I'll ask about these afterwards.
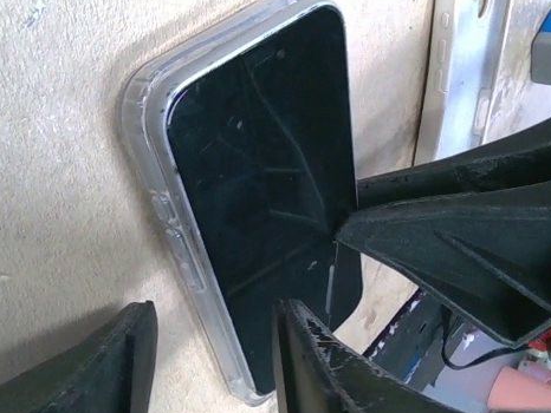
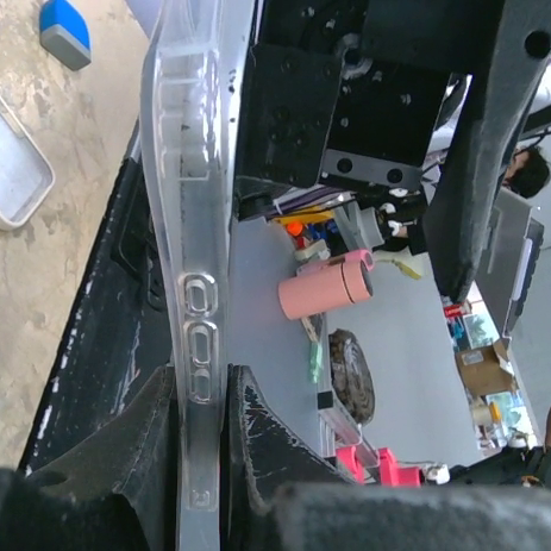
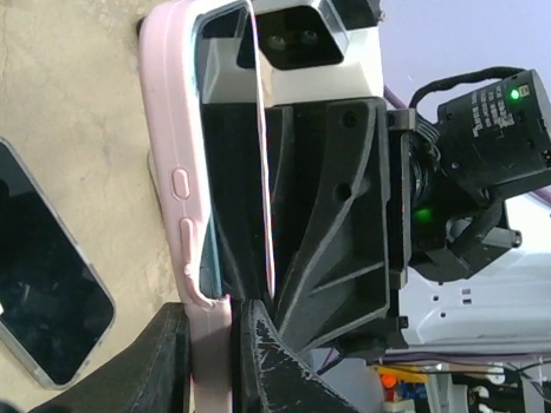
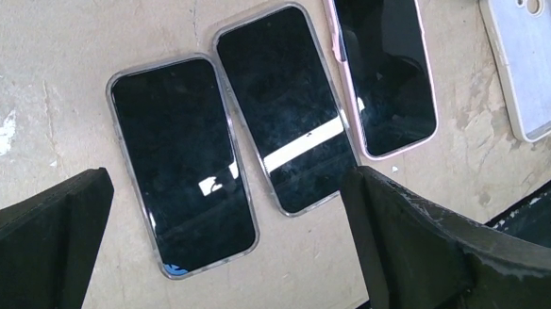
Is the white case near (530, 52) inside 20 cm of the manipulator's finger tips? Nope.
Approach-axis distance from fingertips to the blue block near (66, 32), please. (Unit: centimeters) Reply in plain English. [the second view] 37.9 cm forward.
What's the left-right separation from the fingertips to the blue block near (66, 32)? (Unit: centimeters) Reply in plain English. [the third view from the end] 13.7 cm left, approximately.
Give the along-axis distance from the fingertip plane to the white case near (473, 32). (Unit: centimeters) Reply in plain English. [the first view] Approx. 18.3 cm.
